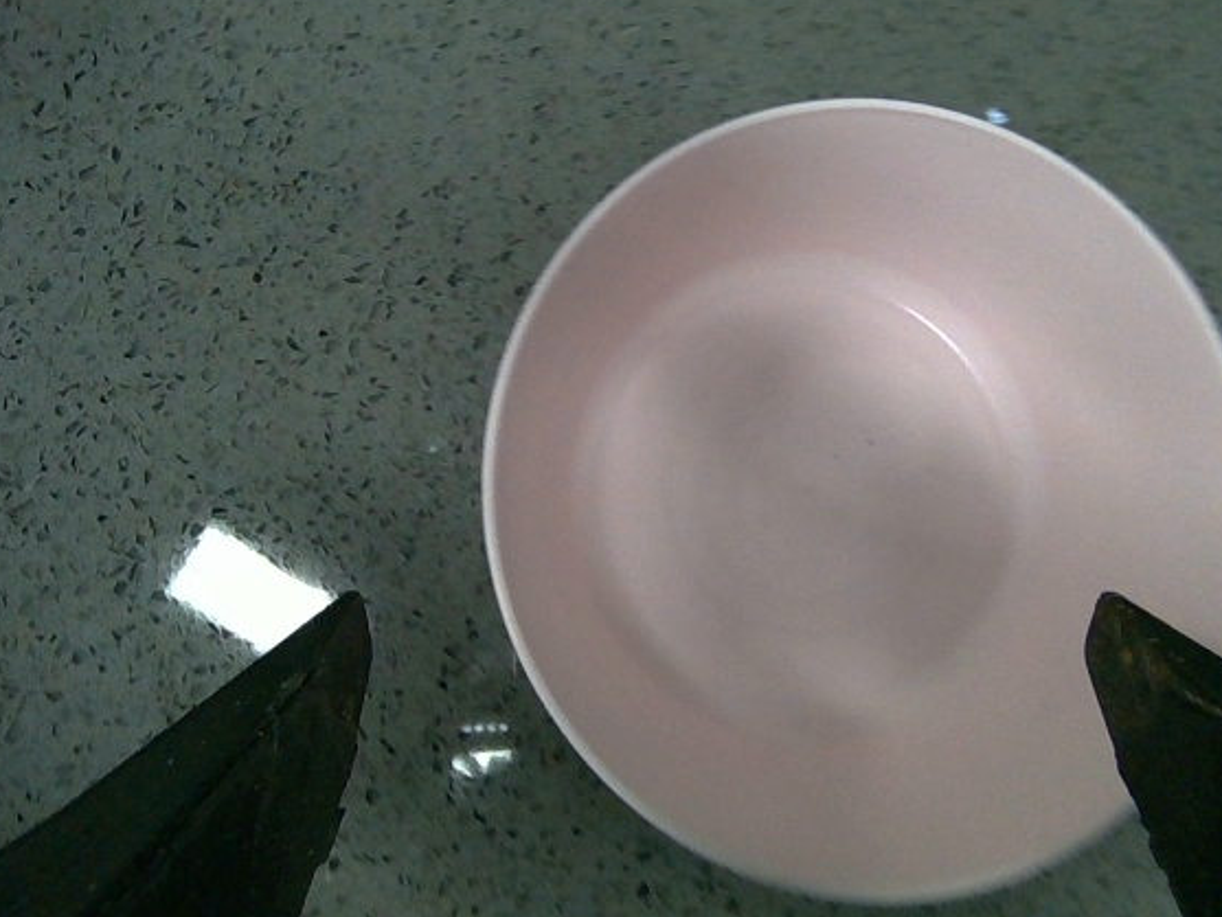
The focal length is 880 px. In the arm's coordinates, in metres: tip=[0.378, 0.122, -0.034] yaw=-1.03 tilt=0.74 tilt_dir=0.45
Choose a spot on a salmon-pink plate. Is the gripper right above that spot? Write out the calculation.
Salmon-pink plate: pixel (863, 393)
Going straight down, the gripper lands at: (650, 612)
Gap right in the picture ~ 0.042 m
Gap up in the picture ~ 0.044 m
Picture right, in the arm's axes = (cos(yaw), sin(yaw)) = (cos(-1.03), sin(-1.03)) = (0.515, -0.857)
Picture up, in the arm's axes = (-sin(yaw), cos(yaw)) = (0.857, 0.515)
Move = gap right * picture right + gap up * picture up = 0.042 * (0.515, -0.857) + 0.044 * (0.857, 0.515) = (0.059, -0.013) m
New position = tip + move = (0.378, 0.122) + (0.059, -0.013) = (0.437, 0.109) m
Length of the move = sqrt(0.059**2 + (-0.013)**2) = 0.060 m
Lined up (within 0.02 m)? 0.060 >= 0.02, so no
